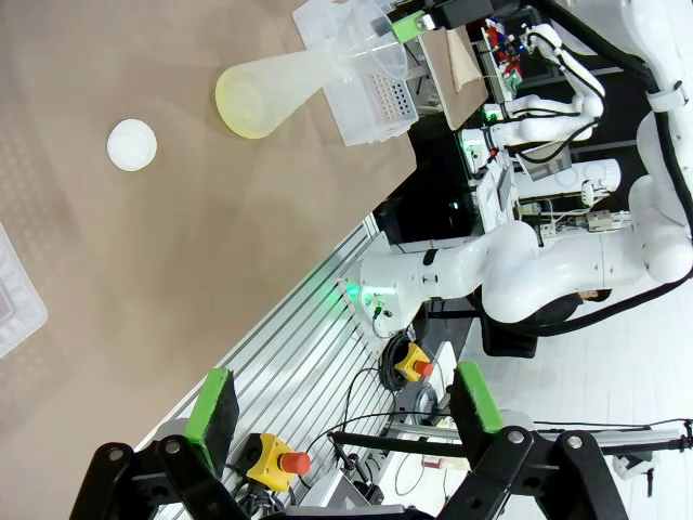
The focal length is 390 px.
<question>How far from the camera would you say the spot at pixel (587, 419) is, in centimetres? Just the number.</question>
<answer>234.1</answer>
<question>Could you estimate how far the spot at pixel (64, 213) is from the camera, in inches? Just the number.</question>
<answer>11.3</answer>
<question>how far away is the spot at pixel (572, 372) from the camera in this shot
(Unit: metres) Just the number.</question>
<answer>2.786</answer>
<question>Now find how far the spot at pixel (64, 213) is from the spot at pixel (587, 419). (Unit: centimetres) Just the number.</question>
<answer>311.6</answer>
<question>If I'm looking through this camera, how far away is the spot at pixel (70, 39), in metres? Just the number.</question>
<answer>0.279</answer>
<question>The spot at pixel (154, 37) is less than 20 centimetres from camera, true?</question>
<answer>no</answer>
